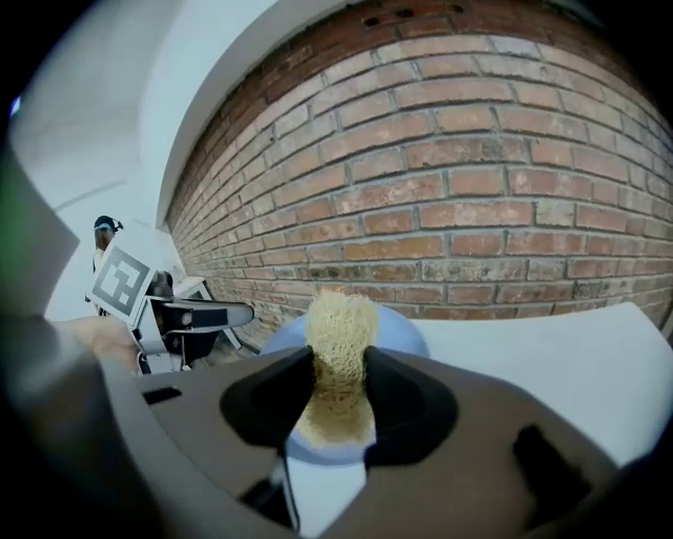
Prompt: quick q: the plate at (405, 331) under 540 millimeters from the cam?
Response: yes

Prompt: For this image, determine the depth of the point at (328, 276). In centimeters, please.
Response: I'd estimate 46 centimeters.

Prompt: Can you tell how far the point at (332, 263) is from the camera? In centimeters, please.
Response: 44 centimeters or so.

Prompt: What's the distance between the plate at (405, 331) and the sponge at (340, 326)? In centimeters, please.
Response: ~17 centimeters

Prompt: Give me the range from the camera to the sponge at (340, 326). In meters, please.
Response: Looks like 0.09 meters.

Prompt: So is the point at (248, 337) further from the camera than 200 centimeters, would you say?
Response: no

